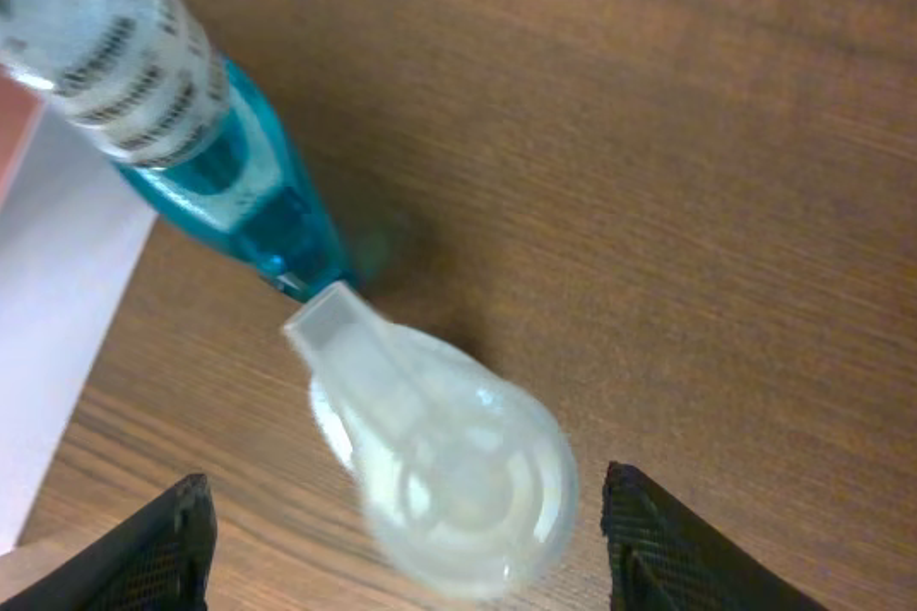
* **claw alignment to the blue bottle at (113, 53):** Left: 0.04 m, up: 0.07 m
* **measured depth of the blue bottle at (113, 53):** 0.09 m
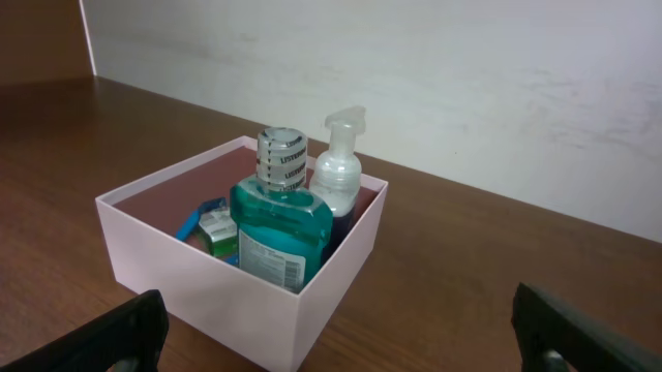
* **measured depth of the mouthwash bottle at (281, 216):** 0.22 m
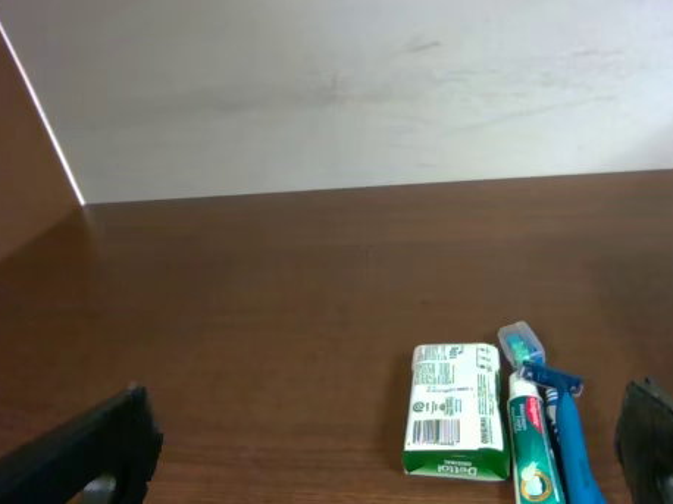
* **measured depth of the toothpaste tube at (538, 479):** 0.24 m
